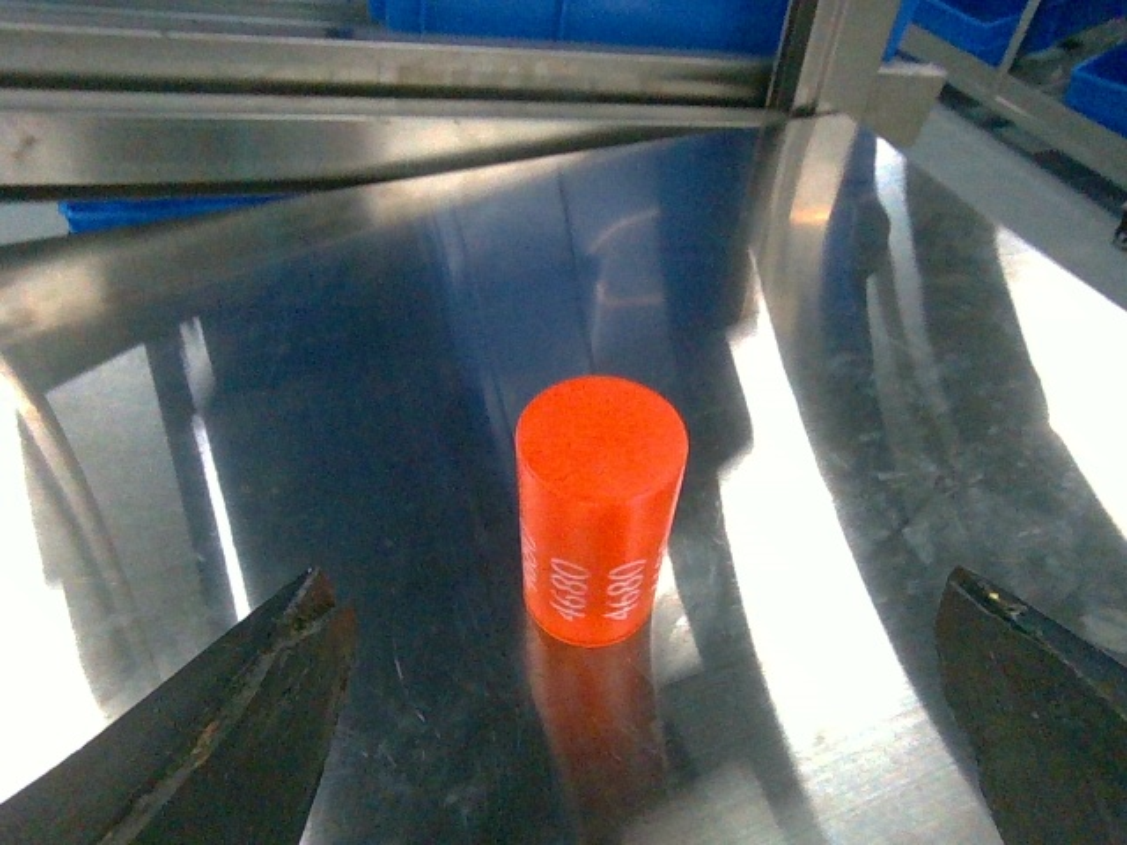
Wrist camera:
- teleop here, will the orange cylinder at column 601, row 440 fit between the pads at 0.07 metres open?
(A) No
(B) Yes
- B
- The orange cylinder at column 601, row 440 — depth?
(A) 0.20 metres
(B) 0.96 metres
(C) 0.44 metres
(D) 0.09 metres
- A
